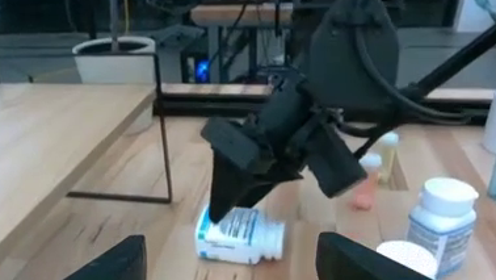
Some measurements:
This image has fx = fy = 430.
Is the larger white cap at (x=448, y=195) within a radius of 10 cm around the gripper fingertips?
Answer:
no
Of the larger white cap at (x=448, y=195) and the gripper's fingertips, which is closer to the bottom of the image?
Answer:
the gripper's fingertips
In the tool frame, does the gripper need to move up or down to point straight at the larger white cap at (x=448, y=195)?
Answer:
down
